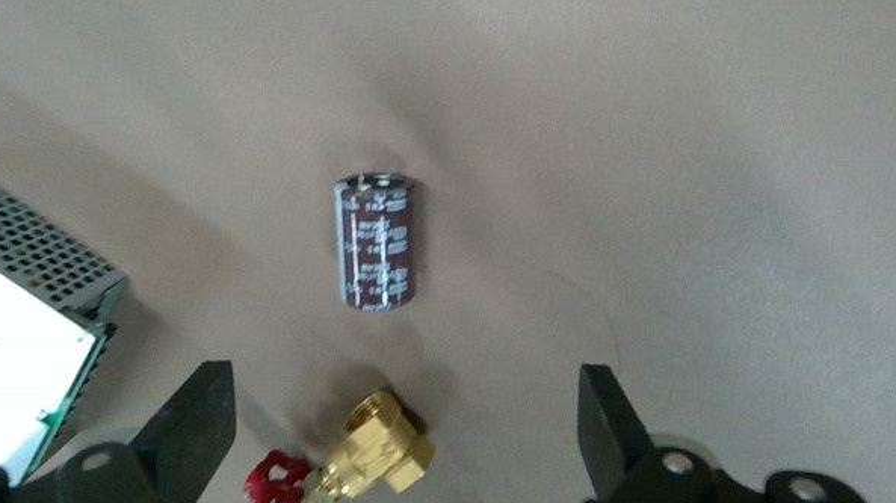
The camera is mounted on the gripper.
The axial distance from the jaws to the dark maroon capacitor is 4.8 centimeters.
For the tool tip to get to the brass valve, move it 1.3 centimeters to the left, 5.7 centimeters down and 7.1 centimeters forward.
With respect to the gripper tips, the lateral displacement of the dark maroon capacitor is 1.5 centimeters to the left.
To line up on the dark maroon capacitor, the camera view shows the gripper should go up.
